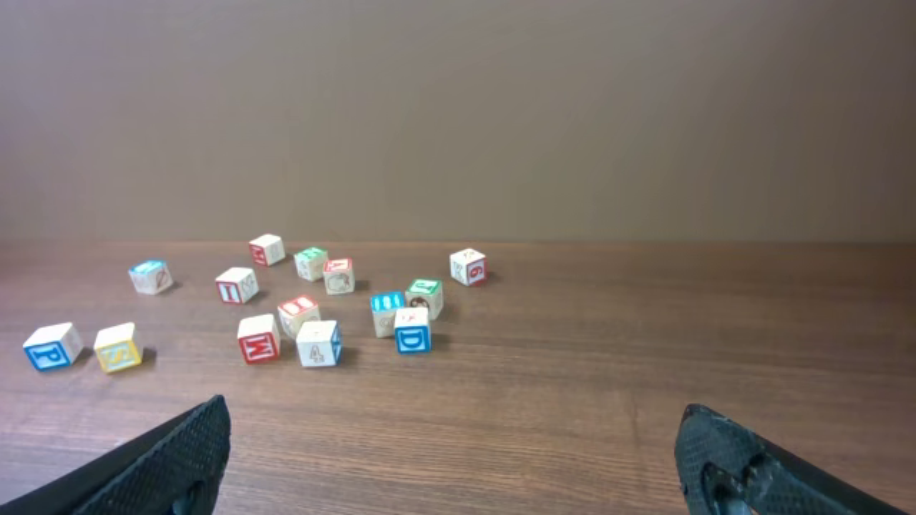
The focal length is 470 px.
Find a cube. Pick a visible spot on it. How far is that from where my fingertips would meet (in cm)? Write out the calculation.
Where the fingertips would meet: pixel (452, 426), depth: about 9.5 cm
Cube: pixel (52, 348), depth: about 42.7 cm
Forward = object depth - fingertip depth = 42.7 - 9.5 = 33.2 cm
Right of the fingertips: about -37.3 cm
Down from the fingertips: about 5.1 cm
Total distance = sqrt(forward^2 + right^2 + down^2) = sqrt(33.2^2 + (-37.3)^2 + 5.1^2) = 50.2 cm
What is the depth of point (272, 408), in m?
0.368
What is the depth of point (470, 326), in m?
0.457
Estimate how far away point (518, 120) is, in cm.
56.3
